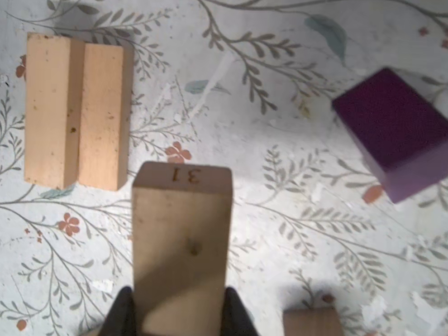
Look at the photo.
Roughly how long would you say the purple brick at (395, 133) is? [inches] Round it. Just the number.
2
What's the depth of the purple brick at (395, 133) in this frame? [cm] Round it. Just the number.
13
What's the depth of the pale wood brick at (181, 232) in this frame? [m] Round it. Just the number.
0.08
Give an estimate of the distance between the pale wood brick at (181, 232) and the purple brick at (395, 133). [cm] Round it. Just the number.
11
